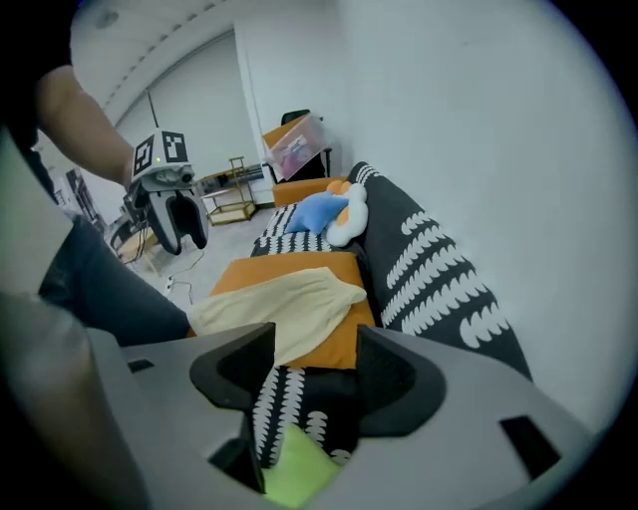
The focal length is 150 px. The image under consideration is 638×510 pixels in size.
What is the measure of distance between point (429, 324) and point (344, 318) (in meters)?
0.168

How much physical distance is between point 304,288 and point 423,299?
0.821ft

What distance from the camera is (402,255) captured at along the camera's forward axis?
33.7cm

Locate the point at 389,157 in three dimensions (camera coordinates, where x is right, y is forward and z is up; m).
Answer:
(0.282, 0.523, 0.387)

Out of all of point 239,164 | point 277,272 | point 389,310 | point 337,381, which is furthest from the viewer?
point 239,164

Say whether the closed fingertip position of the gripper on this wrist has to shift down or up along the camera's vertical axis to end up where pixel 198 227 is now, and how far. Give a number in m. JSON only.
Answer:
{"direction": "up", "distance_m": 0.095}

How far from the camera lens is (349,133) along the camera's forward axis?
132.7 cm

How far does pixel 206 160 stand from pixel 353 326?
8.636 feet

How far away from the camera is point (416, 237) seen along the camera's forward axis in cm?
30.4

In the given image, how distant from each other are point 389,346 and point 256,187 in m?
2.190

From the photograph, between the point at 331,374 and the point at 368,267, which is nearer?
the point at 331,374

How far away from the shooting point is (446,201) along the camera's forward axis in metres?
0.257

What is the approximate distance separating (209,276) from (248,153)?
156.7 centimetres

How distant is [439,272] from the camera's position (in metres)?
0.225

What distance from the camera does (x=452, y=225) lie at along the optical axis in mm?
245

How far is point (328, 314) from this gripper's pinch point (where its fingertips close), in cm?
20.3

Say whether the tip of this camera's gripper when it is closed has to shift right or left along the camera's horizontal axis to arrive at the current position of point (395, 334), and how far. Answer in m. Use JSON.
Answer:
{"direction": "right", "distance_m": 0.054}

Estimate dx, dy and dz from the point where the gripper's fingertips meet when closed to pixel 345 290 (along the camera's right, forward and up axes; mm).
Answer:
(61, 212, -31)

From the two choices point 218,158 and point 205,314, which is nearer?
point 205,314

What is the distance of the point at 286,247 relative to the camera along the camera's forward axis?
694 millimetres

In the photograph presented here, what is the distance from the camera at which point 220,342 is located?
67mm

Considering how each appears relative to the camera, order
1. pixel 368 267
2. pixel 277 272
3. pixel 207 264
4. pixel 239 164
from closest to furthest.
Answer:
pixel 277 272 → pixel 368 267 → pixel 207 264 → pixel 239 164

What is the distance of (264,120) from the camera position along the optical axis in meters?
1.325

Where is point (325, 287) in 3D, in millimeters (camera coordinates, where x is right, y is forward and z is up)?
(11, 338, -82)

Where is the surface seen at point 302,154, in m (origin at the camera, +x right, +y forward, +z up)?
(-0.160, 1.177, 0.858)

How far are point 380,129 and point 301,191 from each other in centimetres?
67.1
